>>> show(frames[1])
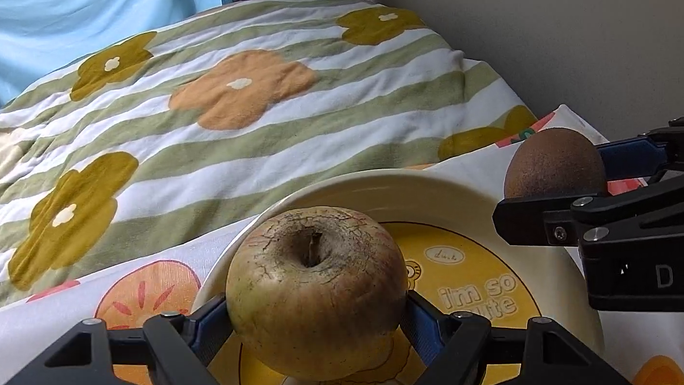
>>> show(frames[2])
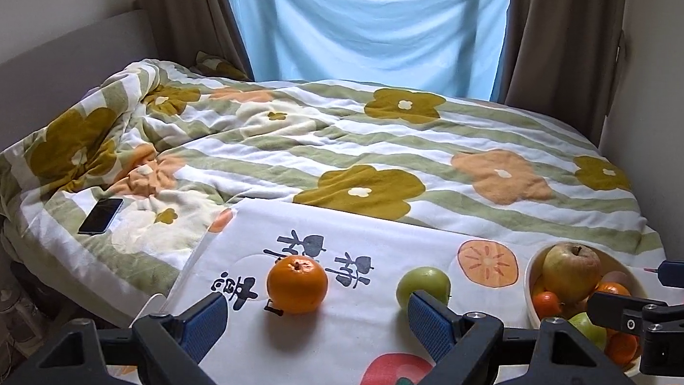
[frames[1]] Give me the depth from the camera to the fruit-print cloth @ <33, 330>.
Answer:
roughly 7.4 inches
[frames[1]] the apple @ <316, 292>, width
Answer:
roughly 2.5 inches
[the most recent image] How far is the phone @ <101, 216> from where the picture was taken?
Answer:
roughly 30.4 inches
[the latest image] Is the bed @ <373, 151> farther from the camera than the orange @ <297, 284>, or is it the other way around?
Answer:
the bed
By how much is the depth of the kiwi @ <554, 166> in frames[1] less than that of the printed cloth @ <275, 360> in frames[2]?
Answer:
7.8 inches
